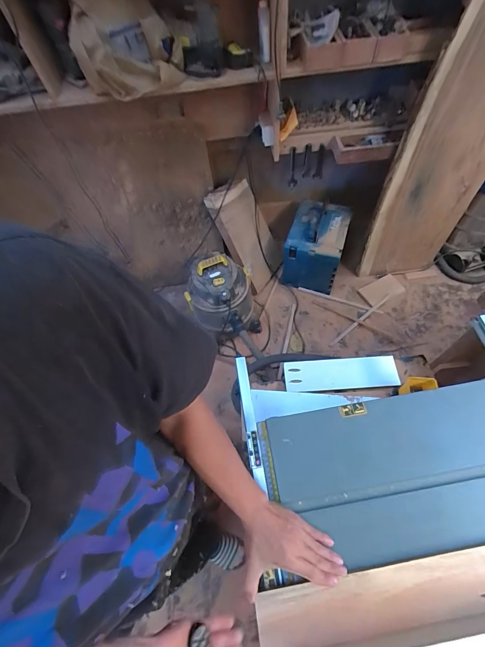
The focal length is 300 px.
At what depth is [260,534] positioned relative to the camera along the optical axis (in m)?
0.467

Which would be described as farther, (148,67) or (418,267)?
(418,267)

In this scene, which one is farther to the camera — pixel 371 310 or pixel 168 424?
pixel 371 310

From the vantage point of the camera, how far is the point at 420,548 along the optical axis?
48.1cm

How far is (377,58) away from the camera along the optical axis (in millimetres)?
1189

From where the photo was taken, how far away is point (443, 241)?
1.853m

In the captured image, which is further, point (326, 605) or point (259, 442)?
point (259, 442)

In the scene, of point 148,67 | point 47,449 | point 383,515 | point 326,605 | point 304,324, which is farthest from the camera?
point 304,324

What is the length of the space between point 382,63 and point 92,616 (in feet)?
5.640

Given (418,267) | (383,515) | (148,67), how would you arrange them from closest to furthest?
(383,515)
(148,67)
(418,267)

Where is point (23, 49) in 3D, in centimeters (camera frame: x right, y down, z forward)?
(-69.3, -86.9, 106.1)

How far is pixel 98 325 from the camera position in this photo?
24.0 centimetres

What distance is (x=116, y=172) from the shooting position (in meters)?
1.541

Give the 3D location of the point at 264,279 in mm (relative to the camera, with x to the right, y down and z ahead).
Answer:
(143, -262, 1906)

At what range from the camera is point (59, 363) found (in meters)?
0.219

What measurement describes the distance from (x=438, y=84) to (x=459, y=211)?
699mm

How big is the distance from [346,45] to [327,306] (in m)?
1.141

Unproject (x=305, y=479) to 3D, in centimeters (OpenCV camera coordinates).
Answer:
(12.2, 30.0, 56.1)

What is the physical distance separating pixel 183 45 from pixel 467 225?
180.1 cm

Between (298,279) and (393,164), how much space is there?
737mm

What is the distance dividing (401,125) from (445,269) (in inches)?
39.39

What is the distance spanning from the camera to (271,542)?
0.461m

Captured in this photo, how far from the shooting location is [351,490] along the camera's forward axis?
54.2 cm
